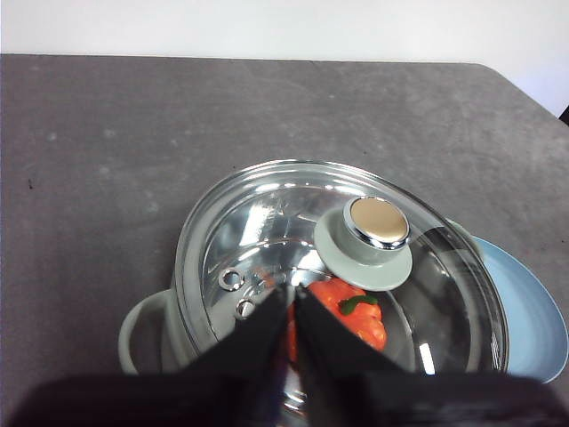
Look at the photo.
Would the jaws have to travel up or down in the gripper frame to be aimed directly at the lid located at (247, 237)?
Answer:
Move down.
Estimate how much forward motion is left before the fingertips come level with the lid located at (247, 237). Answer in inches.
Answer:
7.2 inches more.
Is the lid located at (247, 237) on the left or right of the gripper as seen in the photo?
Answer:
left
